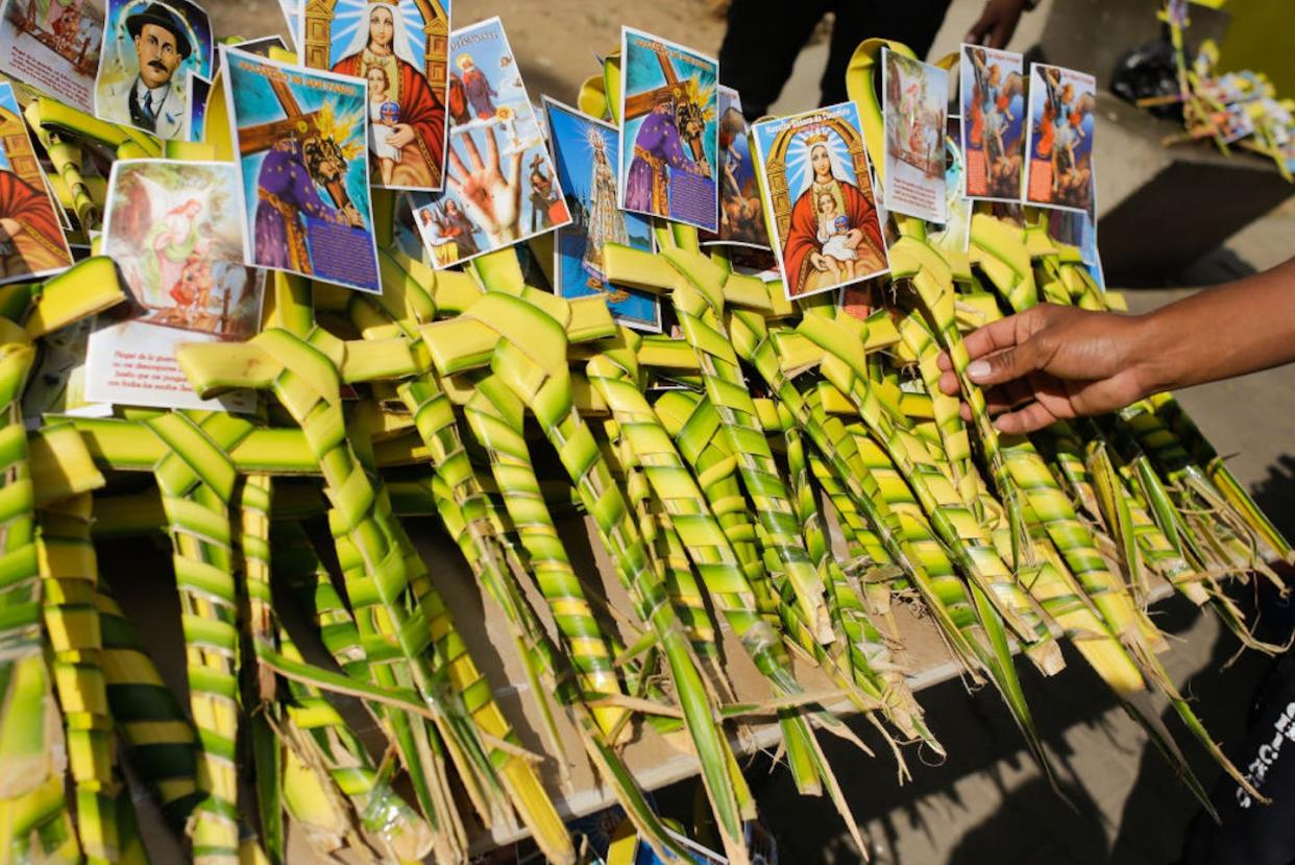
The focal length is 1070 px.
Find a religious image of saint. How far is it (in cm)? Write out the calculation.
Pixel: (833, 239)
Edge pixels: (825, 133), (830, 286)
Size in the image = sqrt((830 - 825)^2 + (286 - 133)^2) = 153 px
True size ≈ 8.0 cm
Depth = focal length * true size / size in the image = 1070 * 8.0 / 153 = 55.9 cm
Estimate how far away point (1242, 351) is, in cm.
56.2
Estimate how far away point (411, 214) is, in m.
0.486
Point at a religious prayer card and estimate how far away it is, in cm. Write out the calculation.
Pixel: (488, 155)
Edge pixels: (486, 251), (491, 19)
Size in the image = sqrt((491 - 486)^2 + (251 - 19)^2) = 232 px
True size ≈ 10.7 cm
Depth = focal length * true size / size in the image = 1070 * 10.7 / 232 = 49.3 cm
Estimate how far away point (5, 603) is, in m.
0.345
